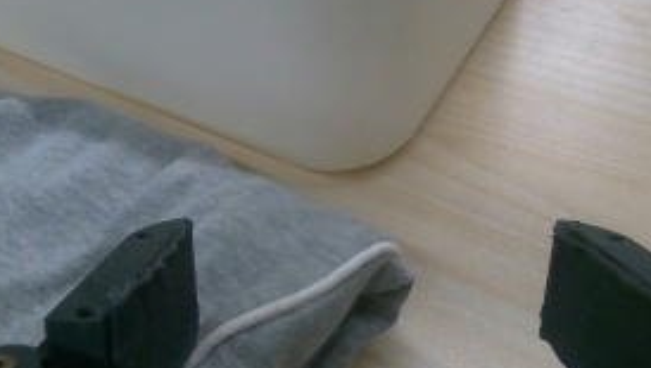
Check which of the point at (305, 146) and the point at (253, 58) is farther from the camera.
the point at (305, 146)
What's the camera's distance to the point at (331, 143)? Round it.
around 16cm
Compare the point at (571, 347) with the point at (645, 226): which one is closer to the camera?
the point at (571, 347)
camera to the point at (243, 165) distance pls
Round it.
around 19cm
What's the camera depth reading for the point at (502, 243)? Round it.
around 16cm
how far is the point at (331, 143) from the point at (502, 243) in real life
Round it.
around 6cm
